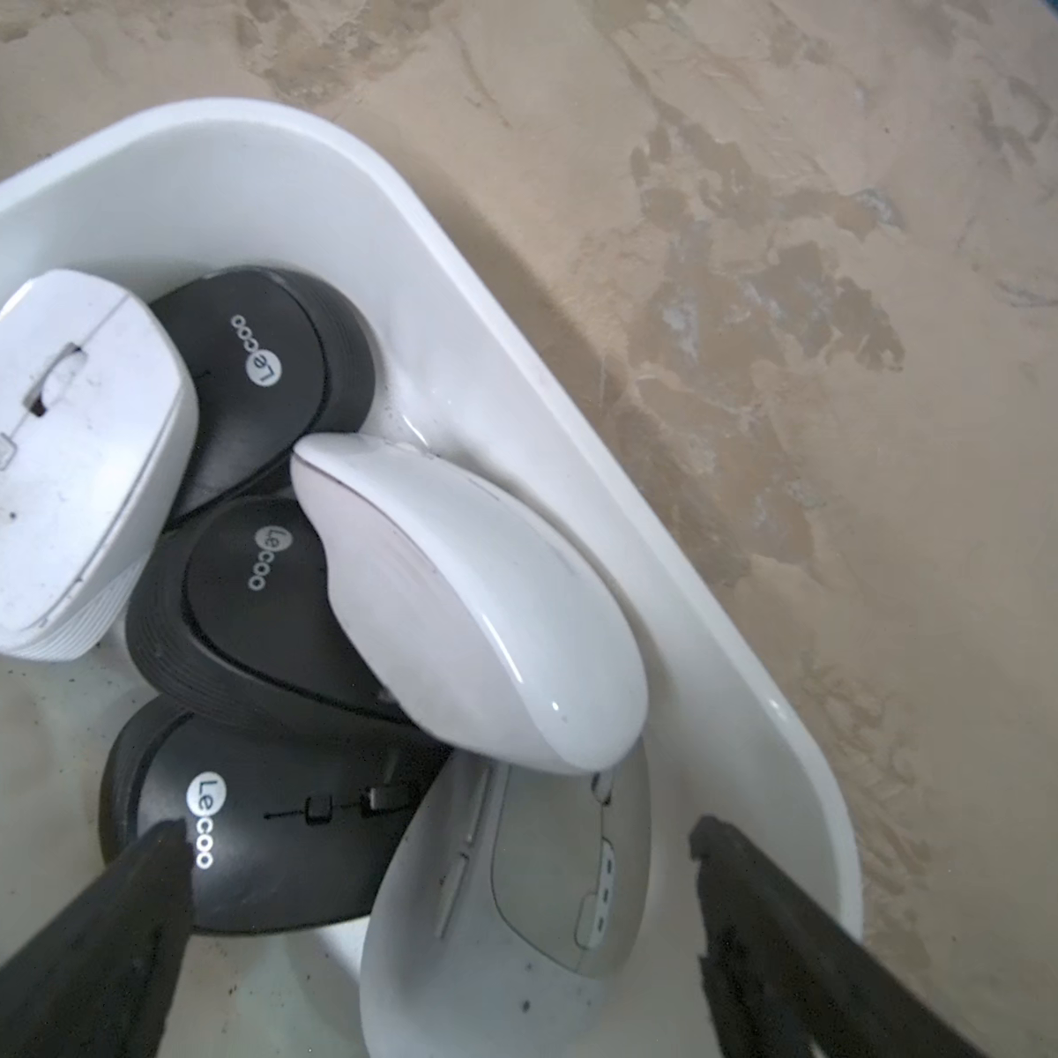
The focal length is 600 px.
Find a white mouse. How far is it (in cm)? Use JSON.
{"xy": [474, 607], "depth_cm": 12.4}
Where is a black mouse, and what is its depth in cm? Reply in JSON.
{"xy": [298, 813], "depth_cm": 15.3}
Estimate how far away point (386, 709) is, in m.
0.148
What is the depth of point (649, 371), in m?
0.221
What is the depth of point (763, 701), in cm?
13.4
